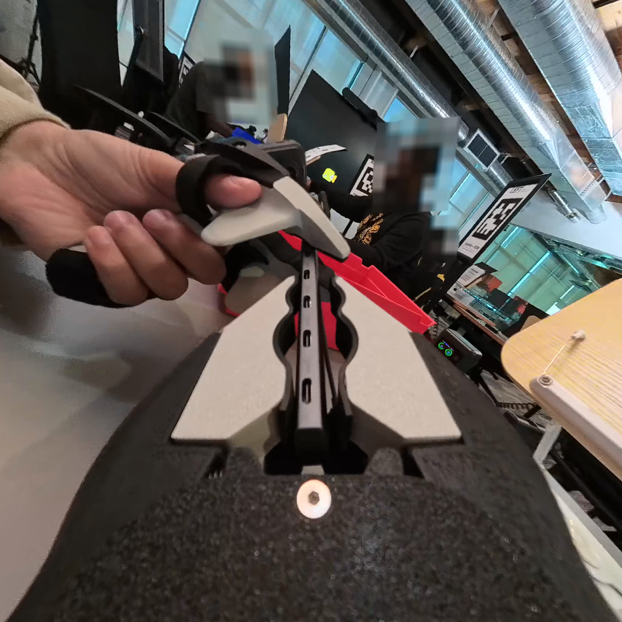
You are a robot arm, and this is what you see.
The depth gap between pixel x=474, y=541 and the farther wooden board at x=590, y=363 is 0.261m.
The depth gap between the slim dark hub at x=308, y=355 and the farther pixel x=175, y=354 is 0.140m.
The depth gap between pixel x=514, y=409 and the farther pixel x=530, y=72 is 0.868m.
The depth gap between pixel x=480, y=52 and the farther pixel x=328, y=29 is 1.352m.
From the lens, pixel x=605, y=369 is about 0.296m away.
